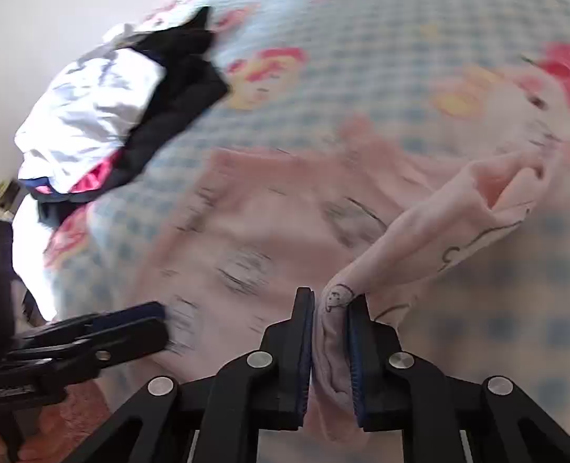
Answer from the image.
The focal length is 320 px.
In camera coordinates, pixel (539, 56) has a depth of 7 in.
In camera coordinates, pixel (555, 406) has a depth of 3 in.
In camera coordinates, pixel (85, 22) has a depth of 66 in.
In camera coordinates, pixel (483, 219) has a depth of 4 in.
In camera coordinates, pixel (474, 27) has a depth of 9 in.
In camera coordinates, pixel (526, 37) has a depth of 8 in.
